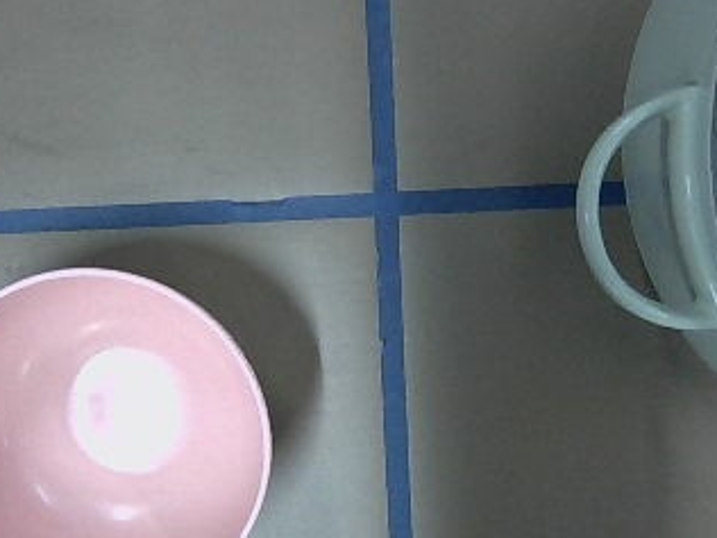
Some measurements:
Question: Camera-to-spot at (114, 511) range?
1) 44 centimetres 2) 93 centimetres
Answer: 1)

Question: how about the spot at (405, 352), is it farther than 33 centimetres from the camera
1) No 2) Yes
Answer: 2)

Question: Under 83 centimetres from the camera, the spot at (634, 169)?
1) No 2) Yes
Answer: 2)

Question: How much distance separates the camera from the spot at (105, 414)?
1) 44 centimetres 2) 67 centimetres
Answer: 1)

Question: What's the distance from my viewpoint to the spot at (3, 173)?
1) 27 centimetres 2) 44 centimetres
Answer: 2)

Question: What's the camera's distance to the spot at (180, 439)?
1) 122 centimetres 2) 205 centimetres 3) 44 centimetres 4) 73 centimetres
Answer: 3)

